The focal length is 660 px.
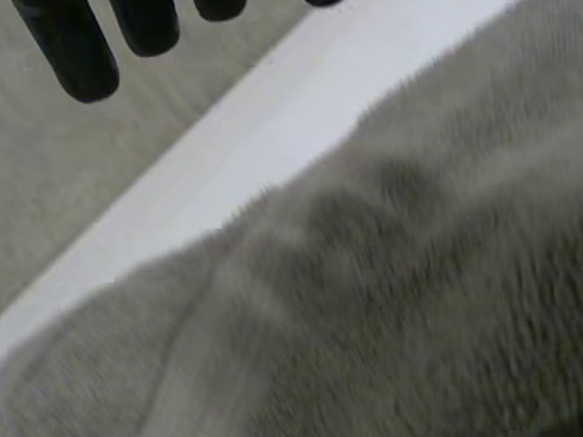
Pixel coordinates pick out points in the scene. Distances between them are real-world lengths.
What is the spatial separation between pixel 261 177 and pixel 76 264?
214 millimetres

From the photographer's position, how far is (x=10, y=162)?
1.855 ft

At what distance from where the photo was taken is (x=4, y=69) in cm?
55.5

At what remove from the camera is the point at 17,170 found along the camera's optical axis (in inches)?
22.37

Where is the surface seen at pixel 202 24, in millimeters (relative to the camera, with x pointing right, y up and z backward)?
(-84, 184, -628)

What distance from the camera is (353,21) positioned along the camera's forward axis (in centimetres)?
53.7

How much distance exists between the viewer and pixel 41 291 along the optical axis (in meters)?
0.544

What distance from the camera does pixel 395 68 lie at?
1.271 feet

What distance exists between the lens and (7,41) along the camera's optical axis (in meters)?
0.553

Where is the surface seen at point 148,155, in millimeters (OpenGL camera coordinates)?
(-132, 58, -619)

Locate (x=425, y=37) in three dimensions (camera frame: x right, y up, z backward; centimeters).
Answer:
(8.2, 11.0, -39.4)

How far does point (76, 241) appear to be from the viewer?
0.596 meters

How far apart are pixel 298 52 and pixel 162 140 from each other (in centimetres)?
15.3

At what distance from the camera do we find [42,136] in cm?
57.5
